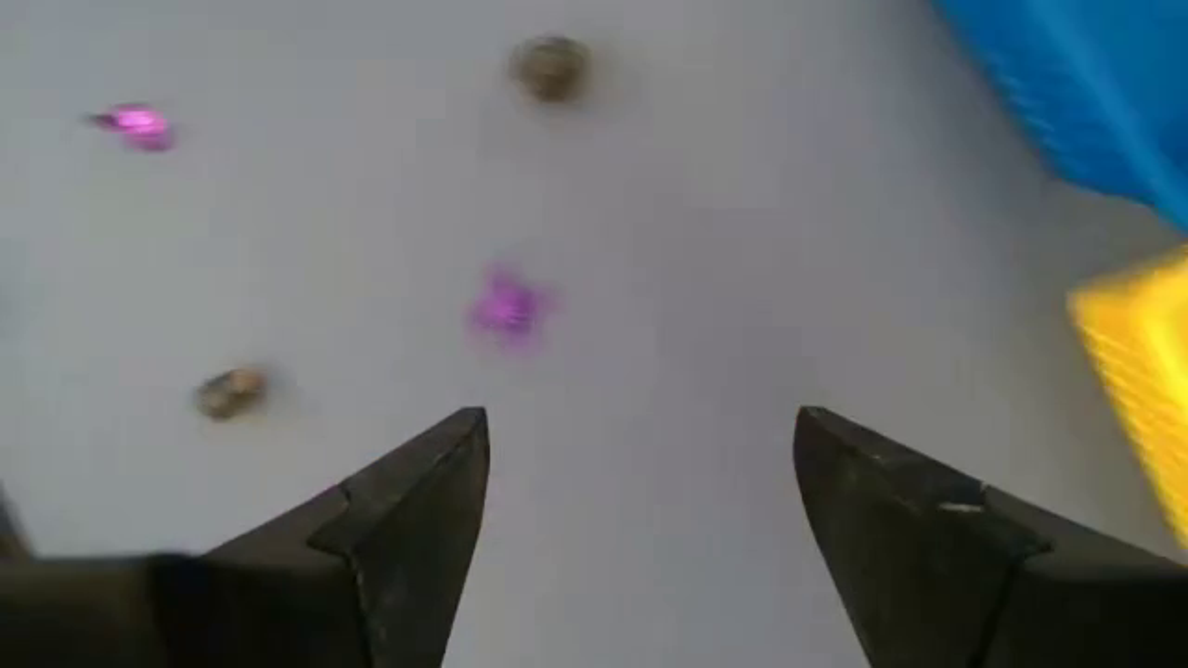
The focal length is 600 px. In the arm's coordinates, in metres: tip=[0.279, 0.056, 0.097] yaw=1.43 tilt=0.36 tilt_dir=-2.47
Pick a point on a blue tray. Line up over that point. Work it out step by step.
Blue tray: at (1083, 58)
Where the gripper would land: (697, 353)
Gap right in the image: about 0.085 m
Gap up in the image: about 0.075 m
Image right, in the arm's axes = (cos(yaw), sin(yaw)) = (cos(1.43), sin(1.43)) = (0.140, 0.990)
Image up, in the arm's axes = (-sin(yaw), cos(yaw)) = (-0.990, 0.140)
Move = gap right * image right + gap up * image up = 0.085 * (0.140, 0.990) + 0.075 * (-0.990, 0.140) = (-0.062, 0.095) m
New position = tip + move = (0.279, 0.056) + (-0.062, 0.095) = (0.217, 0.151) m
Distance to move = sqrt((-0.062)^2 + 0.095^2) = 0.113 m
Lined up to begin with (within 0.02 m)? 0.113 >= 0.02, so no
